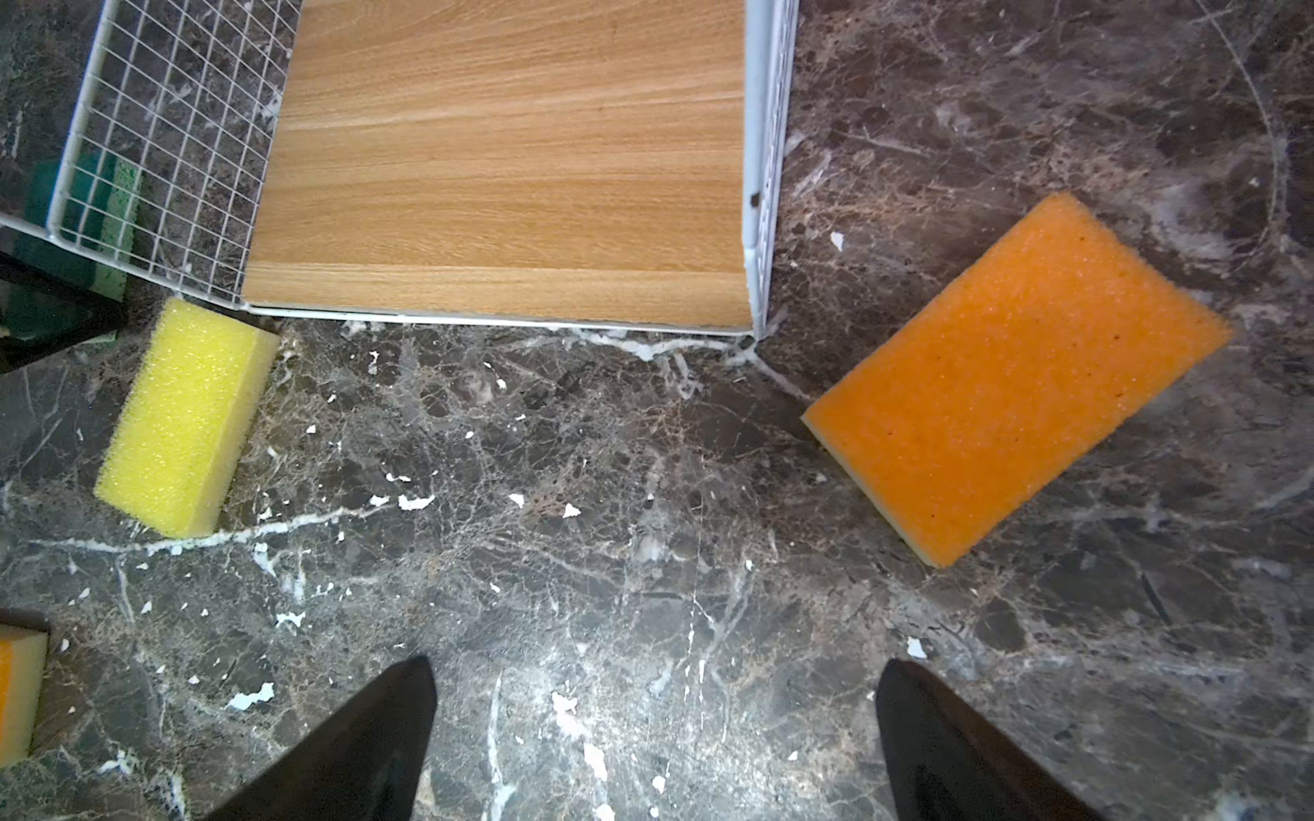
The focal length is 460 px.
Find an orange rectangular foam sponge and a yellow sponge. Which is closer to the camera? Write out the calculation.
Orange rectangular foam sponge: at (1061, 332), depth ≈ 16.0 cm
Yellow sponge: at (171, 460), depth ≈ 25.4 cm
Compare the depths: 16.0 < 25.4
Answer: orange rectangular foam sponge
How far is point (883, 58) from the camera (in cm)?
20.6
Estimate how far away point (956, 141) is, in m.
0.194
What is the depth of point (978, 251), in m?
0.187
